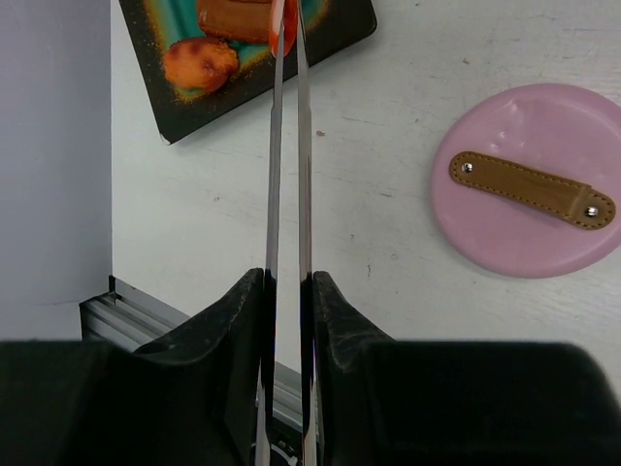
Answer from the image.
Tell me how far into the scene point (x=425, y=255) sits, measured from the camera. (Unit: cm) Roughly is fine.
About 26cm.
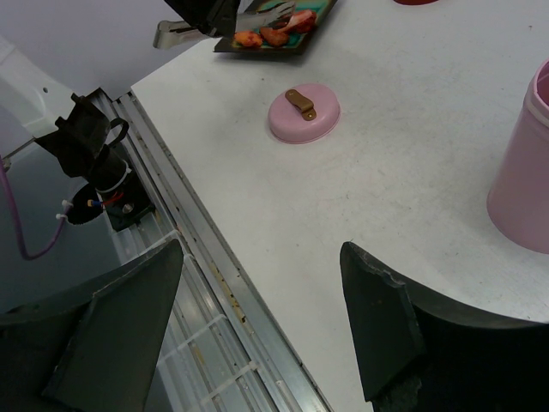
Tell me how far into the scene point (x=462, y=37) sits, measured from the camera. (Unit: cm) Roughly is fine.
About 51cm.
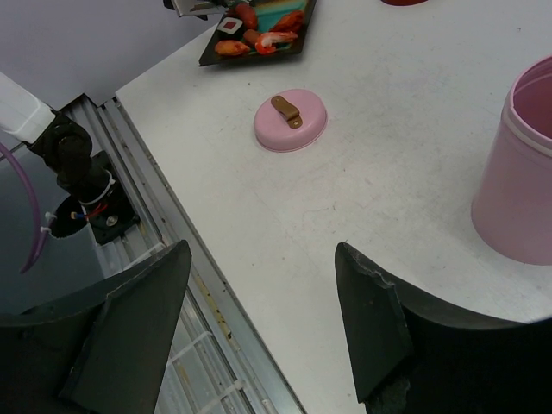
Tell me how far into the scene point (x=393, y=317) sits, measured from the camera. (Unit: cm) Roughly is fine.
About 8cm.
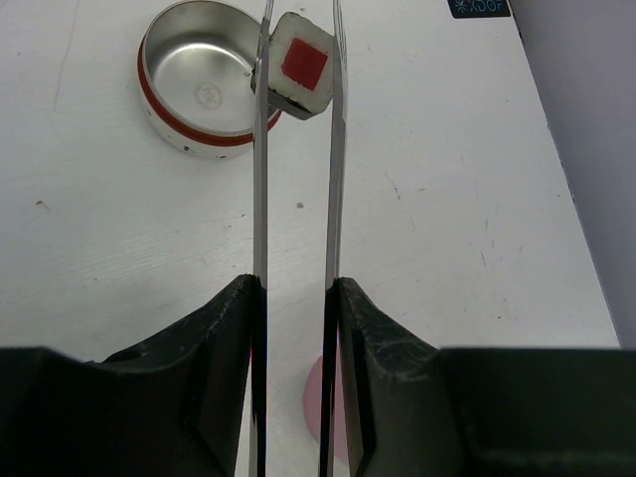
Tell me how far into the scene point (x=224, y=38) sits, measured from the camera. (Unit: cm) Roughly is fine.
About 33cm.
